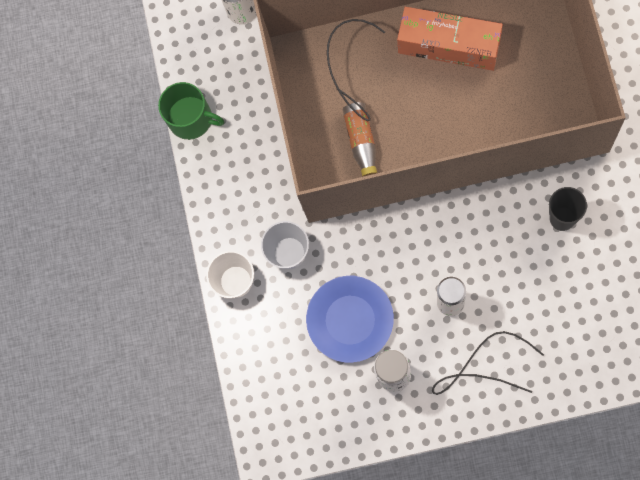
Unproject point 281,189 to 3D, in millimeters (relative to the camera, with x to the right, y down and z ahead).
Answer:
(-76, -100, 2545)

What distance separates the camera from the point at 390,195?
2.456m

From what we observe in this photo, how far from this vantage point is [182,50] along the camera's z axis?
2626mm

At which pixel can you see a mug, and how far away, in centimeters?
(186, 111), 259.3 centimeters

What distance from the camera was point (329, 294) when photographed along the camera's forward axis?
2.480m

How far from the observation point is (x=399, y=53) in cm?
257.8

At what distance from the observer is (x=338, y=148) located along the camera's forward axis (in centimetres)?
254.9

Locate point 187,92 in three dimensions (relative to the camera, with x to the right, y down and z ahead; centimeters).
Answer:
(-26.4, -29.4, 257.0)

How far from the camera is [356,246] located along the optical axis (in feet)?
8.225

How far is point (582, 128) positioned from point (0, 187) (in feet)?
5.412

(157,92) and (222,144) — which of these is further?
(157,92)

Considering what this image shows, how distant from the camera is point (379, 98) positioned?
2.564 metres

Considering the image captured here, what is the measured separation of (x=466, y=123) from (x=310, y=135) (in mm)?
308

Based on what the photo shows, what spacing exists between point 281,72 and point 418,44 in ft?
0.938

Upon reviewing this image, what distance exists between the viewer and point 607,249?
96.94 inches

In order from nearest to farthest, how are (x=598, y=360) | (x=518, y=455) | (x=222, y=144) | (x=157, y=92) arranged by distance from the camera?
(x=598, y=360) → (x=222, y=144) → (x=518, y=455) → (x=157, y=92)

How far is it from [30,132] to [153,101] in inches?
13.00

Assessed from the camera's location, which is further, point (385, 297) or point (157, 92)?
point (157, 92)
